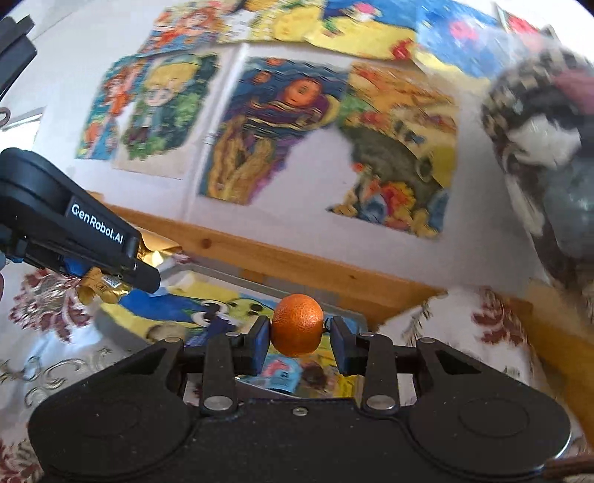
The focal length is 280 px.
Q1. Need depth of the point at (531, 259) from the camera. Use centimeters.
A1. roughly 48.3 cm

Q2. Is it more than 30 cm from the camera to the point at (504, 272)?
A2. yes

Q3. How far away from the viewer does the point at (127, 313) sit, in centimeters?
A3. roughly 33.1 cm

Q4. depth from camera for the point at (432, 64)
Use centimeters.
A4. roughly 46.6 cm

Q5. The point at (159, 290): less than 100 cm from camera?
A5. yes

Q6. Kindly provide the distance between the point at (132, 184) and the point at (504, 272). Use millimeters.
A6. roughly 941 mm

